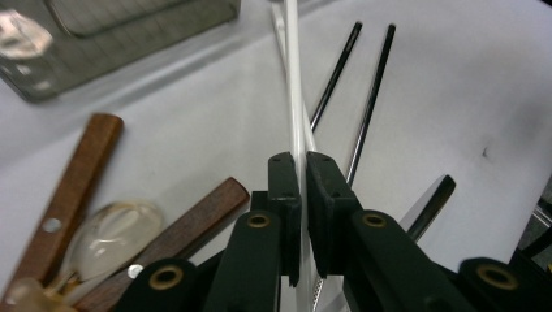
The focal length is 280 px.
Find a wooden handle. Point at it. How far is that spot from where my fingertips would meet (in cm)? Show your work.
Where the fingertips would meet: at (301, 172), depth ≈ 11.2 cm
Wooden handle: at (57, 224), depth ≈ 12.1 cm
Ahead = object depth − fingertip depth = 12.1 − 11.2 = 0.9 cm
Right of the fingertips ≈ -10.5 cm
Down from the fingertips ≈ 2.3 cm
Distance = √(ahead² + right² + down²) = √(0.9² + (-10.5)² + 2.3²) = 10.8 cm
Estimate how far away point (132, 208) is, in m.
0.138
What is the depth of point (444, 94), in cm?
22.4
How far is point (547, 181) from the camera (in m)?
0.205
